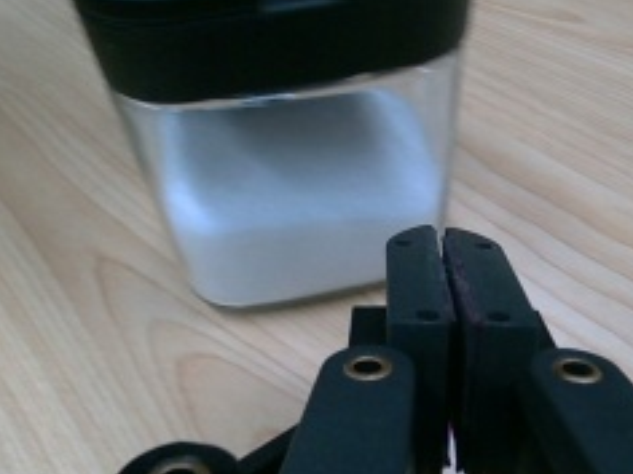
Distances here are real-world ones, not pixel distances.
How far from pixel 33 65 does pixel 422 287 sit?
0.230 metres

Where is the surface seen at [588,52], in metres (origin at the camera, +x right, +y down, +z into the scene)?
(0.114, -0.078, 0.233)

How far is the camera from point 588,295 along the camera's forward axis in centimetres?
14.9

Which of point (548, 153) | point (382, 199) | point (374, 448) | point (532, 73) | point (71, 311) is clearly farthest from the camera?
point (532, 73)

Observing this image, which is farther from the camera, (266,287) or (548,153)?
(548,153)

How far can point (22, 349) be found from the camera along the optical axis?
157 mm

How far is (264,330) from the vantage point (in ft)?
0.499

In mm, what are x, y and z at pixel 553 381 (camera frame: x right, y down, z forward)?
(28, 17, 66)

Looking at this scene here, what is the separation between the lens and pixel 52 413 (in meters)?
0.143

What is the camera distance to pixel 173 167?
12.7 centimetres

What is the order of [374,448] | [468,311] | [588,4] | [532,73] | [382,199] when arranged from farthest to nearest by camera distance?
1. [588,4]
2. [532,73]
3. [382,199]
4. [468,311]
5. [374,448]

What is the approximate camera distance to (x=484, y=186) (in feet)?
0.598

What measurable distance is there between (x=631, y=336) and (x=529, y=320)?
0.084 m

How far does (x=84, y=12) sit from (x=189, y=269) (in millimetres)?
66

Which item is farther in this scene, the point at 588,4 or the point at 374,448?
the point at 588,4

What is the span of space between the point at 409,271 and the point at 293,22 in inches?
1.77

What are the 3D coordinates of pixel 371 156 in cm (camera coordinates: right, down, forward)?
(1.4, -1.9, 14.2)

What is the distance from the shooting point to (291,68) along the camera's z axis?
0.103 meters

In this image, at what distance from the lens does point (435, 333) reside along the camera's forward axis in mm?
76

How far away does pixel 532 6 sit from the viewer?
0.867ft

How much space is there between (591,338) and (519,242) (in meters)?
0.036

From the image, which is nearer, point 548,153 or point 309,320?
point 309,320

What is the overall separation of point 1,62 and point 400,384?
25.4 cm
